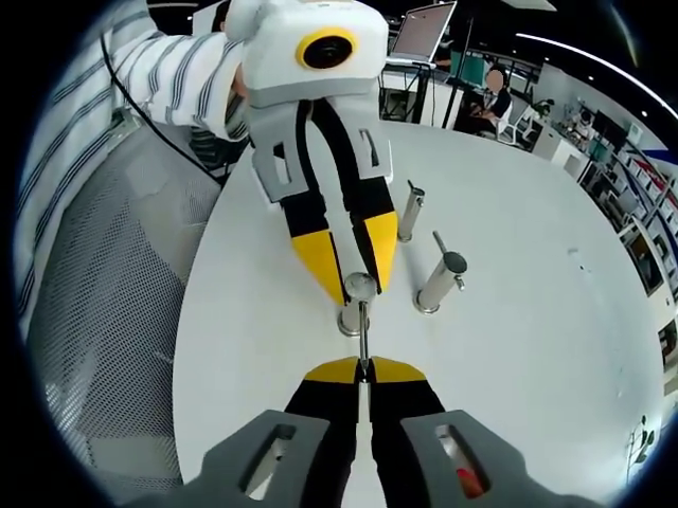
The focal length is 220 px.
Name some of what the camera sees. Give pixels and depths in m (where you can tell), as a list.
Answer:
- cotter pin [362, 333]
- metal pin [357, 302]: 0.129 m

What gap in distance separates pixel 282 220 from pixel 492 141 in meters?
0.68

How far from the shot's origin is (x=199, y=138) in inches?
23.65

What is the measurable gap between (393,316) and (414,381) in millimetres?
108

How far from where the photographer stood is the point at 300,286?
7.92 inches

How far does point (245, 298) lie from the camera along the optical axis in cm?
18.9

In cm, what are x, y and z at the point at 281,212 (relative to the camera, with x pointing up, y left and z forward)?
(5.7, 8.7, 25.9)

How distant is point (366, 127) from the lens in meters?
0.12

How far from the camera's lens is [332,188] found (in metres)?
0.29

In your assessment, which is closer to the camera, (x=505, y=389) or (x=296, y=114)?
(x=296, y=114)

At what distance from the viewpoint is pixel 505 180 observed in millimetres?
375

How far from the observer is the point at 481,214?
0.946 feet

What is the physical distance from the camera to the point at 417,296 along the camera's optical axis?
19.8cm

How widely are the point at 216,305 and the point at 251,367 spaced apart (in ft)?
0.23

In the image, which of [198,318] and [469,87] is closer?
[198,318]

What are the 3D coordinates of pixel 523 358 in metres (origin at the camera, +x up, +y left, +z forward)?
(-0.101, -0.174, 0.163)

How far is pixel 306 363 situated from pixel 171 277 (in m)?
0.20

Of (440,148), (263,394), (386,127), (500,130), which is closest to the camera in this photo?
(263,394)
